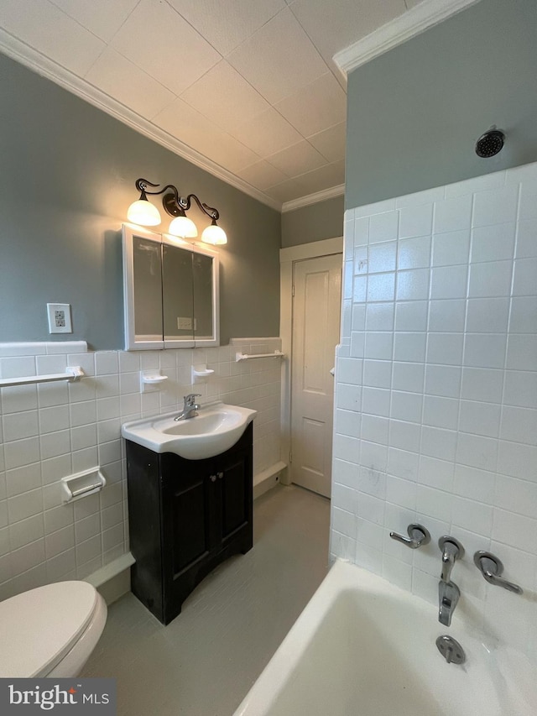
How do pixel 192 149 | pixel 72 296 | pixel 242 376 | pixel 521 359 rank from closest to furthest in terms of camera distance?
pixel 521 359 → pixel 72 296 → pixel 192 149 → pixel 242 376

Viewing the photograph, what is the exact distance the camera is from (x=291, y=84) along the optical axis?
1.18 meters

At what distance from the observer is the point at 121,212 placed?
136 cm

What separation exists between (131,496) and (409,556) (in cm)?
129

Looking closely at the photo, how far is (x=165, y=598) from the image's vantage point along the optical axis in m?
1.27

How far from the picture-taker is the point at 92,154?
1247 mm

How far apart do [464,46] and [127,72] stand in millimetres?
1241

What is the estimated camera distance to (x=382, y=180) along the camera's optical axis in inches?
39.4

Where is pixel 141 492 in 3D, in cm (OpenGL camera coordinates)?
(-62, -66, -132)

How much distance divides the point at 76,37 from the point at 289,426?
2480 mm

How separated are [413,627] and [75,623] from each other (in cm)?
112

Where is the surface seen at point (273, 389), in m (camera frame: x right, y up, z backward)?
(0.05, -0.28, -2.38)

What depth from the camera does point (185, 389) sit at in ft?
5.55

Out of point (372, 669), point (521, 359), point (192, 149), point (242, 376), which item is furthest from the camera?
point (242, 376)

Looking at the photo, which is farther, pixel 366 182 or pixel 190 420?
pixel 190 420

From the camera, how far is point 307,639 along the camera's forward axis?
2.66 ft

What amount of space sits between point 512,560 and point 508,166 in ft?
3.87

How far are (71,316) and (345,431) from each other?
4.23 ft

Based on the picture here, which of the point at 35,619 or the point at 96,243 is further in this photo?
the point at 96,243

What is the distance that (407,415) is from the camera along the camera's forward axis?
0.98 meters

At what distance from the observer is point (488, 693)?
2.60 ft

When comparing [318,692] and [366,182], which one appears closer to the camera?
[318,692]

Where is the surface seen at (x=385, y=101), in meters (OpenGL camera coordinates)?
(0.42, 0.93, -0.98)
